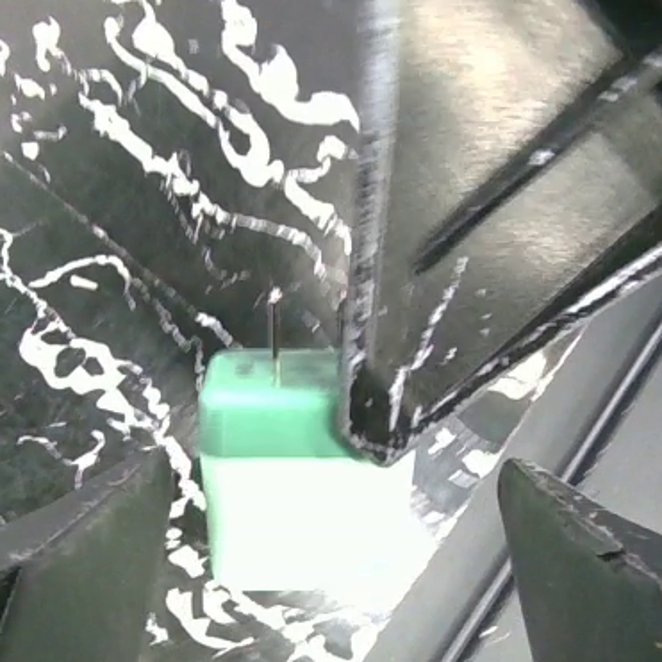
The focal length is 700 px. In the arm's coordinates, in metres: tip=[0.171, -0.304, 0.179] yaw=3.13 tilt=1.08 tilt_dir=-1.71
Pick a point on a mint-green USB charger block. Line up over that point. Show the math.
Mint-green USB charger block: pixel (304, 516)
Where the gripper would land: (336, 480)
Gap right in the image ~ -0.010 m
Gap up in the image ~ -0.008 m
Image right, in the arm's axes = (cos(yaw), sin(yaw)) = (cos(3.13), sin(3.13)) = (-1.000, 0.012)
Image up, in the arm's axes = (-sin(yaw), cos(yaw)) = (-0.012, -1.000)
Move = gap right * image right + gap up * image up = -0.010 * (-1.000, 0.012) + (-0.008) * (-0.012, -1.000) = (0.010, 0.008) m
New position = tip + move = (0.171, -0.304) + (0.010, 0.008) = (0.181, -0.296) m
Length of the move = sqrt(0.010**2 + 0.008**2) = 0.013 m
Already lined up (within 0.02 m)? 0.013 < 0.02, so yes
